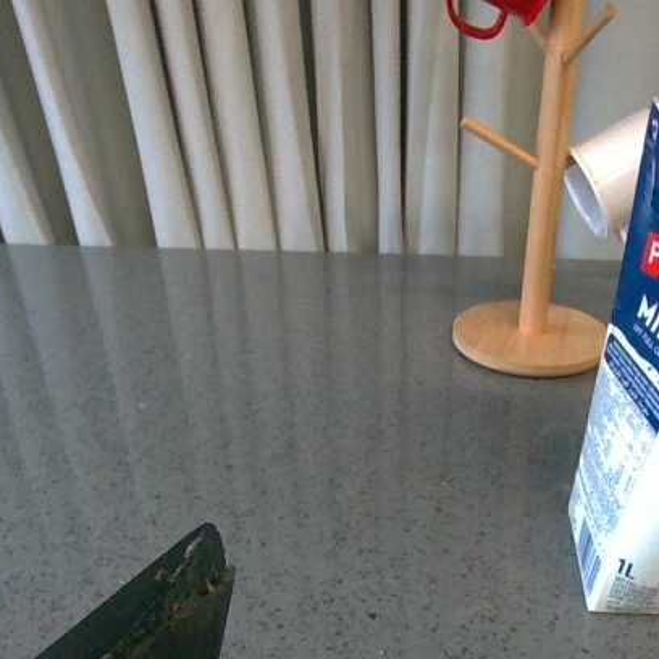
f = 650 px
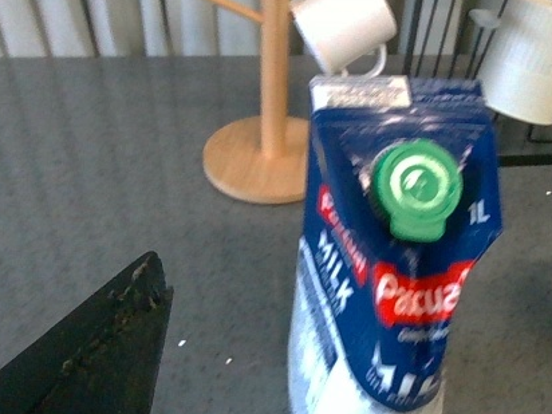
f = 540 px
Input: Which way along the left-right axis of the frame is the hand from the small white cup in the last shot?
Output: Left.
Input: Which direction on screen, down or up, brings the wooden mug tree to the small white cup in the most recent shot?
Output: Up.
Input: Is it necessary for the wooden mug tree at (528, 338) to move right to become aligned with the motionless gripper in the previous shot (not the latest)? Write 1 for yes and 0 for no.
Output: 0
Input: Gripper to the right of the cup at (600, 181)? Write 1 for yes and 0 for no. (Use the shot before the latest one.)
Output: 0
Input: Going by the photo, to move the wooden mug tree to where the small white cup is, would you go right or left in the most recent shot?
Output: Right.
